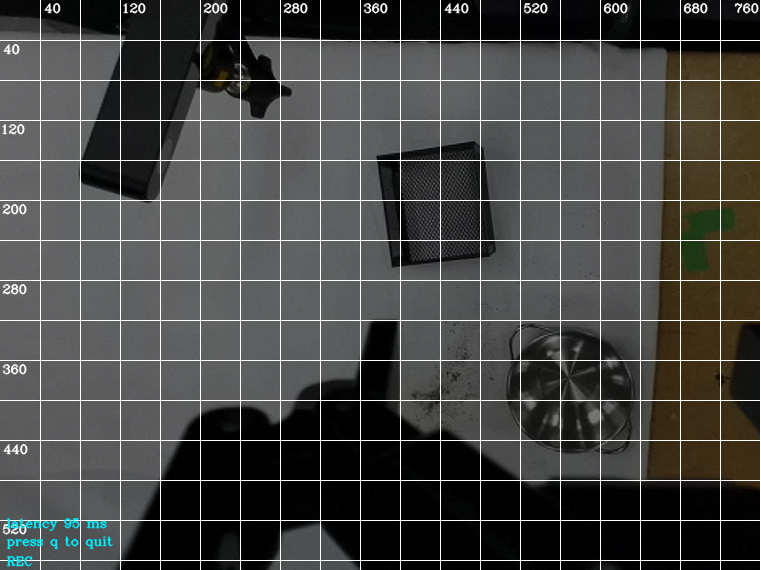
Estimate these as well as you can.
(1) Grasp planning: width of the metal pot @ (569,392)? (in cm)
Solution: 12.7
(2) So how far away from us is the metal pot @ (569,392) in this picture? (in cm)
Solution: 62.5
